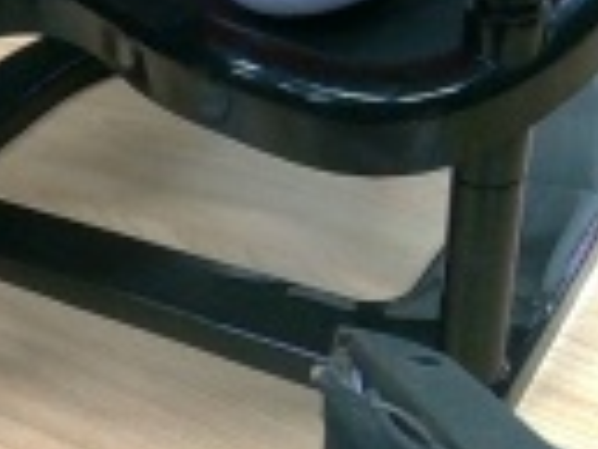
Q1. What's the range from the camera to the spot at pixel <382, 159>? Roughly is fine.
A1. 23cm

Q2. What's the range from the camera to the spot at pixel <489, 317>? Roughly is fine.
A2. 27cm

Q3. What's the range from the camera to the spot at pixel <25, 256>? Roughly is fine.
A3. 34cm

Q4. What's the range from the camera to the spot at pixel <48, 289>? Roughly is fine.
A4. 34cm

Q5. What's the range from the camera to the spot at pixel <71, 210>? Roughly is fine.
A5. 38cm

